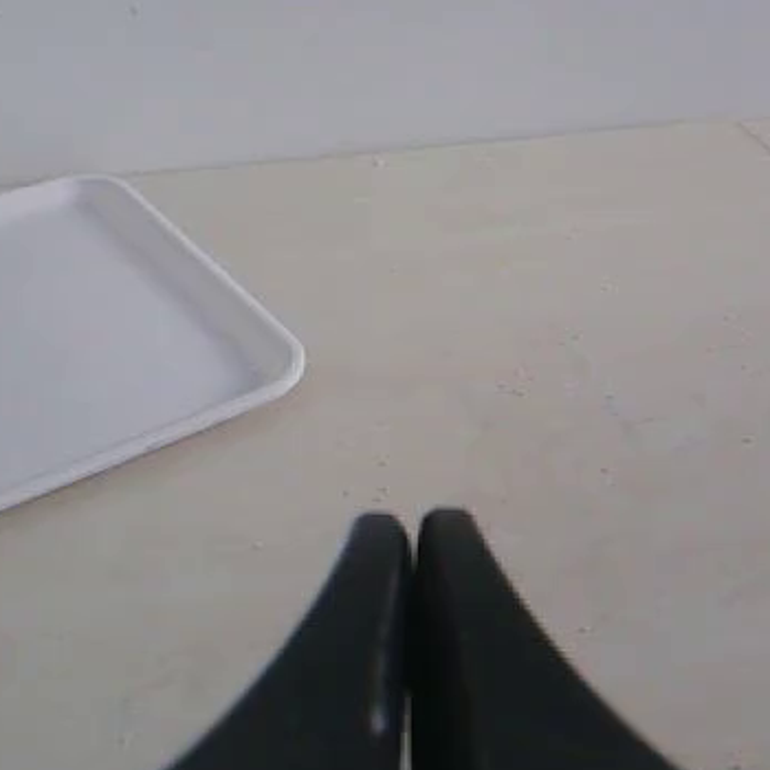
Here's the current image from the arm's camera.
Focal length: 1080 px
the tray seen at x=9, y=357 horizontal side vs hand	left
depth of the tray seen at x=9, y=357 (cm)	49.9
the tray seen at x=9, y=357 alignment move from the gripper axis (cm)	left by 18.3; down by 12.7
